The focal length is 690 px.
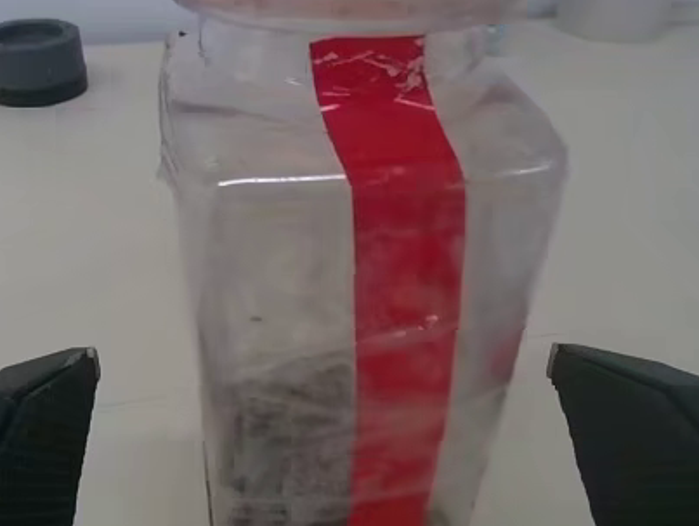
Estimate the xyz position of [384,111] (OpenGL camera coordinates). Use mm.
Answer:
(4, 17, -80)

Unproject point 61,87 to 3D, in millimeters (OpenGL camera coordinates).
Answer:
(-178, 109, -412)

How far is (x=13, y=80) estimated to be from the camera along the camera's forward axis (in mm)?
397

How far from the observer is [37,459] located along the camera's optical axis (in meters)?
0.072

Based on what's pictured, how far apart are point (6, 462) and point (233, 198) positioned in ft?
0.116

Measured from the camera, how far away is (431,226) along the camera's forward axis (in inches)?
2.97

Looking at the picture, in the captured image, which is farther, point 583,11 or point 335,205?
point 583,11

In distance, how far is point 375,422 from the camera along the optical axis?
8.8 cm

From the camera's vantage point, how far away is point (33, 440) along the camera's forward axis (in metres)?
0.072

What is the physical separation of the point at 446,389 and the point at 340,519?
0.027m

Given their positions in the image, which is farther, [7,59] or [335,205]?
[7,59]

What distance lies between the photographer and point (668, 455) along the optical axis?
0.252ft

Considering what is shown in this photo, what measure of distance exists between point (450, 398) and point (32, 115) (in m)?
0.382

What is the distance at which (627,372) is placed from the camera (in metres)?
0.088

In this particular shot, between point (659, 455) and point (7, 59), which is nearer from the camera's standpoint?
point (659, 455)

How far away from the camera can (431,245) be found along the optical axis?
0.076 metres

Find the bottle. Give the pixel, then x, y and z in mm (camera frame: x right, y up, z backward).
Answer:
(356,355), at (1, -11, -82)
